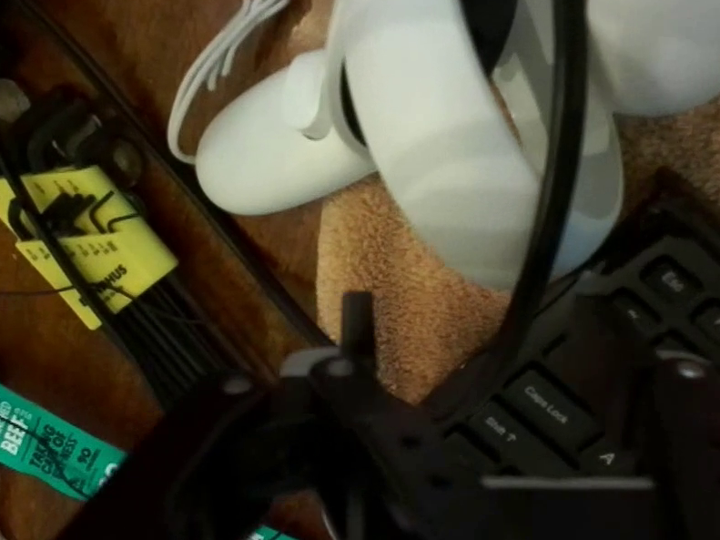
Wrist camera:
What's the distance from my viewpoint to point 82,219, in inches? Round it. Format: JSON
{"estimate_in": 10}
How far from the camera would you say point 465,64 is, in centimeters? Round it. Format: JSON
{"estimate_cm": 13}
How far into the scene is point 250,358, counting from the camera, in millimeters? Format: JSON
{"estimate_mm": 266}
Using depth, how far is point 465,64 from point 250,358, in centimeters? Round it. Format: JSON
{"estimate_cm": 17}
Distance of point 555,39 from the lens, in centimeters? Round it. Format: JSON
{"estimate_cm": 13}
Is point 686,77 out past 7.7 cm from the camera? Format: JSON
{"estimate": true}
